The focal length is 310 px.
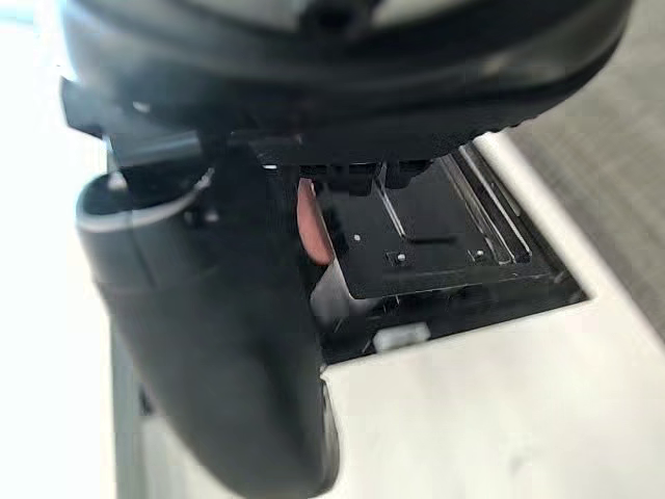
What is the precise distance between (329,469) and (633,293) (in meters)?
0.667

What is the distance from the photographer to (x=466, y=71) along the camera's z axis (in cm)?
4.7

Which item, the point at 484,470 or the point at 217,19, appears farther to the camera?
the point at 484,470

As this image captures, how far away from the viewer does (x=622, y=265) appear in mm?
546

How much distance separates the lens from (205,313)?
52 millimetres

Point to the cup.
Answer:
[338,295]

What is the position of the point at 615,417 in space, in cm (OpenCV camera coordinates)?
(30.0, 17.7, 33.5)

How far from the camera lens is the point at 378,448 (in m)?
0.207

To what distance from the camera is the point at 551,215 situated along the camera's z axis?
552 mm

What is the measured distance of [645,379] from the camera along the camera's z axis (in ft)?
1.319

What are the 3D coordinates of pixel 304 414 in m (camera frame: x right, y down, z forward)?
(-0.008, 0.036, 0.070)

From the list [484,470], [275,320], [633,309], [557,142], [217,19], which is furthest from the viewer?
[557,142]

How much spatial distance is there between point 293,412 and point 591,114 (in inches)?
29.45

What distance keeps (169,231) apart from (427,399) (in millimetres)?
247

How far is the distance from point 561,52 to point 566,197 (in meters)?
0.707

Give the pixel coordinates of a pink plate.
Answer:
(312, 224)

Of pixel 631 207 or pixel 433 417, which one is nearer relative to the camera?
pixel 433 417

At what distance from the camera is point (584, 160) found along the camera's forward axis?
58.7 centimetres

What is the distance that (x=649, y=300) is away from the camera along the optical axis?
1.671 ft
